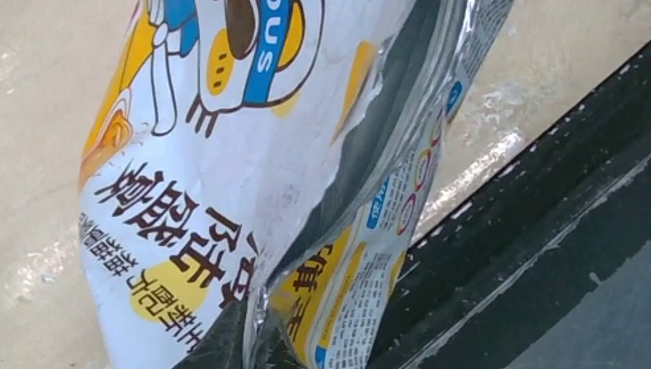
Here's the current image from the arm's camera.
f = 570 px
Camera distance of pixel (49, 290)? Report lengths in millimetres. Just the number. 358
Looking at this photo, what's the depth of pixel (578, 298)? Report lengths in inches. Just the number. 16.6
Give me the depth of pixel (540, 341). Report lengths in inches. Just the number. 16.4
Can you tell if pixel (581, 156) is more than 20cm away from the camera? yes
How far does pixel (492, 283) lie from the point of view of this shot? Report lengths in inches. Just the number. 16.2
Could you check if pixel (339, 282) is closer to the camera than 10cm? no
